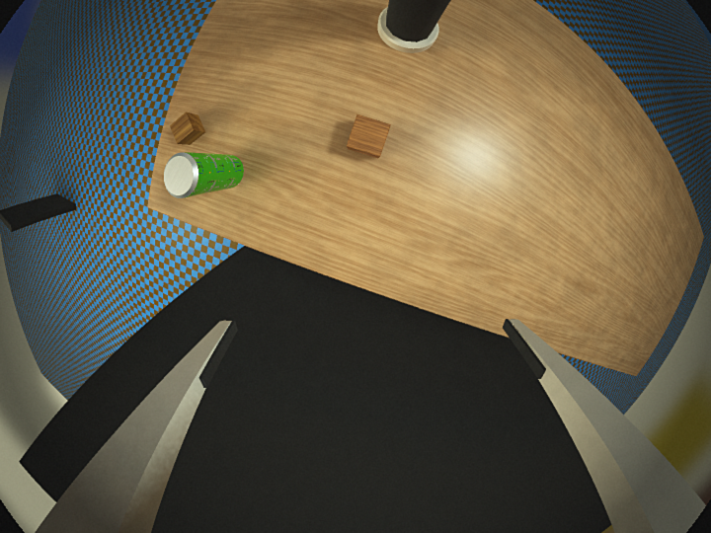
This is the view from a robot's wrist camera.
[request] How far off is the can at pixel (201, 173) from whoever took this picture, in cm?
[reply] 24.7 cm
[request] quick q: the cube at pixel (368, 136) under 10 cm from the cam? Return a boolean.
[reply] False
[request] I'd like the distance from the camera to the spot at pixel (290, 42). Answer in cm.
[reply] 28.9 cm
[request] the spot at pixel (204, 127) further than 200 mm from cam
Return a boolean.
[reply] True
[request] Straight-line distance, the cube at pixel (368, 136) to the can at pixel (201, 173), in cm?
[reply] 20.5 cm
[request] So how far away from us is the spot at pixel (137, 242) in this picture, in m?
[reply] 1.143 m
